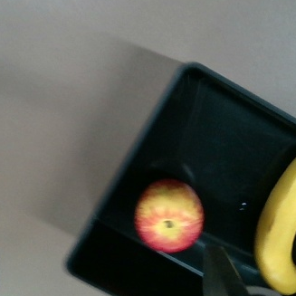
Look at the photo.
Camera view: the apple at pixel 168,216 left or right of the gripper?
right

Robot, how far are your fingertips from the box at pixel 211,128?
about 264 millimeters

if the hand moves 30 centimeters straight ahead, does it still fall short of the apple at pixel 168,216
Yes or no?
no

